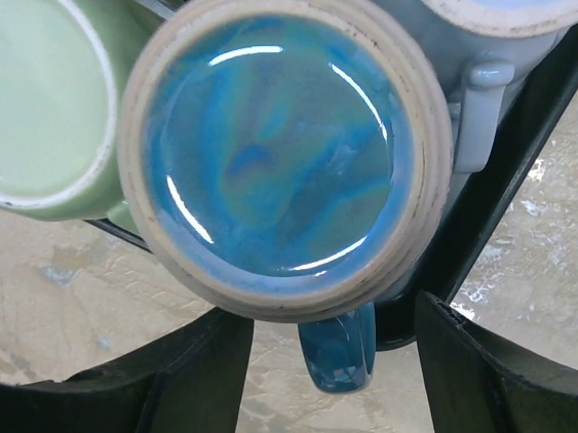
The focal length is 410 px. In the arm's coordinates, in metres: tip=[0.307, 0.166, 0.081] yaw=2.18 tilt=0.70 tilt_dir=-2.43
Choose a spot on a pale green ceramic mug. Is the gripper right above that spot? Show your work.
Pale green ceramic mug: pixel (69, 51)
Going straight down, the gripper lands at: (332, 300)
Gap right in the image: about -0.073 m
Gap up in the image: about 0.082 m
Image right, in the arm's axes = (cos(yaw), sin(yaw)) = (cos(2.18), sin(2.18)) = (-0.572, 0.820)
Image up, in the arm's axes = (-sin(yaw), cos(yaw)) = (-0.820, -0.572)
Move = gap right * image right + gap up * image up = -0.073 * (-0.572, 0.820) + 0.082 * (-0.820, -0.572) = (-0.025, -0.107) m
Target = tip + move = (0.307, 0.166) + (-0.025, -0.107) = (0.282, 0.059) m
Distance to move = sqrt((-0.025)^2 + (-0.107)^2) = 0.110 m
Lined up (within 0.02 m)? 0.110 >= 0.02, so no
